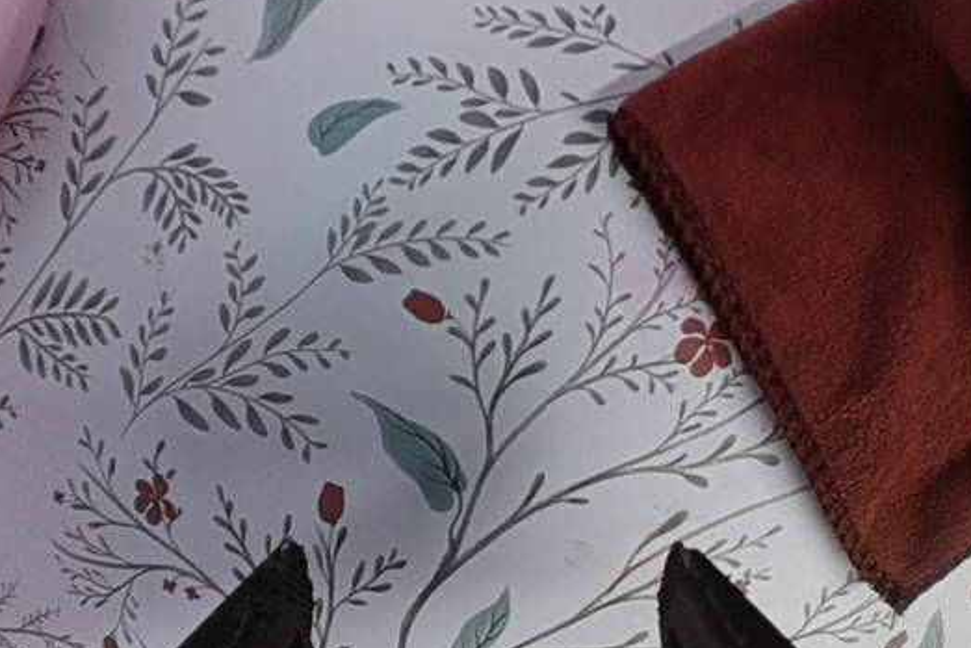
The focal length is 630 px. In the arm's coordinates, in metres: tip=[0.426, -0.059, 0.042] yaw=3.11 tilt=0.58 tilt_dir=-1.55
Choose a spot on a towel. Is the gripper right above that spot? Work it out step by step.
Towel: pixel (858, 169)
Spot straight below the gripper: (493, 519)
Error right in the picture ~ 0.088 m
Error up in the picture ~ 0.078 m
Picture right, in the arm's axes = (cos(yaw), sin(yaw)) = (cos(3.11), sin(3.11)) = (-1.000, 0.032)
Picture up, in the arm's axes = (-sin(yaw), cos(yaw)) = (-0.032, -1.000)
Move = error right * picture right + error up * picture up = 0.088 * (-1.000, 0.032) + 0.078 * (-0.032, -1.000) = (-0.090, -0.075) m
Goal = tip + move = (0.426, -0.059) + (-0.090, -0.075) = (0.336, -0.134) m
Length of the move = sqrt((-0.090)**2 + (-0.075)**2) = 0.117 m
Lined up (within 0.02 m)? 0.117 >= 0.02, so no
